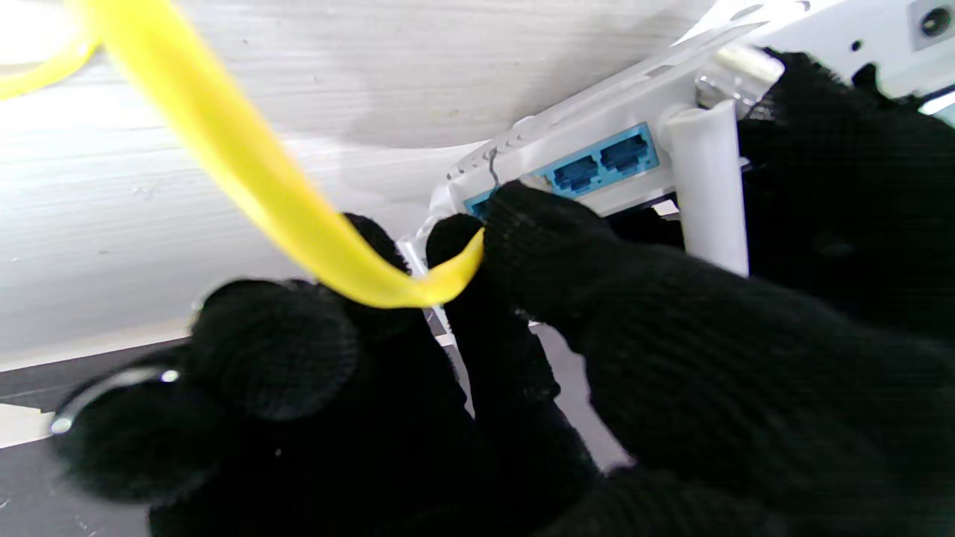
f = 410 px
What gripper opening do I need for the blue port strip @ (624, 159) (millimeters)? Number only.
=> 13
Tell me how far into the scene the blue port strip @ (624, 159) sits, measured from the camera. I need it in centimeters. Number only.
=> 11.4
